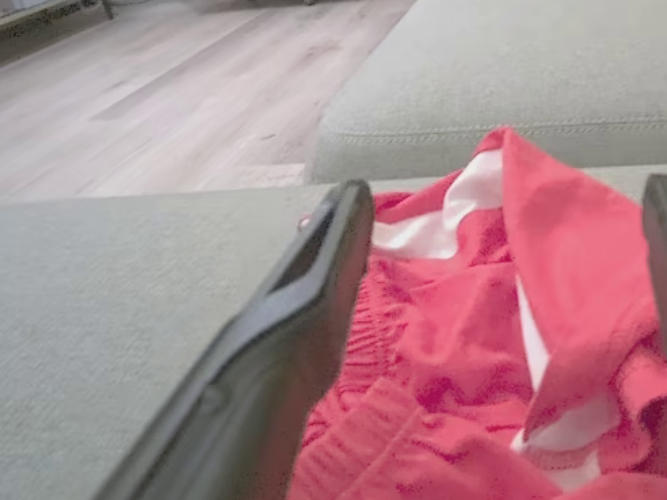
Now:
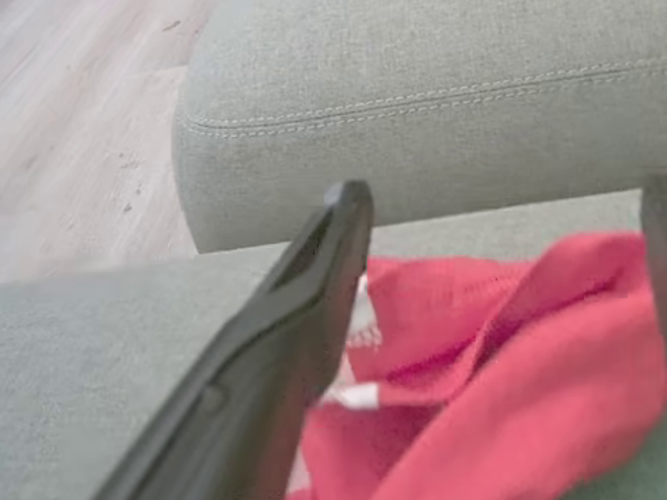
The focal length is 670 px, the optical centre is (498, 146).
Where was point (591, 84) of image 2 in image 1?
[607, 130]
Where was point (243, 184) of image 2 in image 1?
[359, 176]
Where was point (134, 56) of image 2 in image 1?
[233, 153]
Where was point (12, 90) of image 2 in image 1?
[126, 167]
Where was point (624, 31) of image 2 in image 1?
[632, 100]
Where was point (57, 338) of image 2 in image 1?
[270, 186]
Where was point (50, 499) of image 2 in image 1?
[281, 227]
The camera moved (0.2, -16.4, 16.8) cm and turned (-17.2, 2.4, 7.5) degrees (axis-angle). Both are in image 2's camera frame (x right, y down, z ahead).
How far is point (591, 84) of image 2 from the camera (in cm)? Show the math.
Match in image 1: (607, 130)
Lens distortion: small
Without the rotation = (607, 130) rotated by (17.2, -2.4, -7.5) degrees = (567, -91)
Disparity in y = -91 - 84 = -175 px
Pixels from centre = -91 - 146 = -237 px
Depth = (focal length * move down - pixels from centre * move ahead) / disparity = (670 * (-16.4) - (-237) * 16.8) / (-175) = (-10988 - (-3981.6)) / (-175) = -7006.4 / (-175) = 40.0 cm
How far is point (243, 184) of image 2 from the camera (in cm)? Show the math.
Match in image 1: (359, 176)
Lens distortion: small
Without the rotation = (359, 176) rotated by (17.2, -2.4, -7.5) degrees = (317, -8)
Disparity in y = -8 - 184 = -192 px
Pixels from centre = -8 - 146 = -154 px
Depth = (focal length * move down - pixels from centre * move ahead) / disparity = (670 * (-16.4) - (-154) * 16.8) / (-192) = (-10988 - (-2587.2)) / (-192) = -8400.8 / (-192) = 43.8 cm
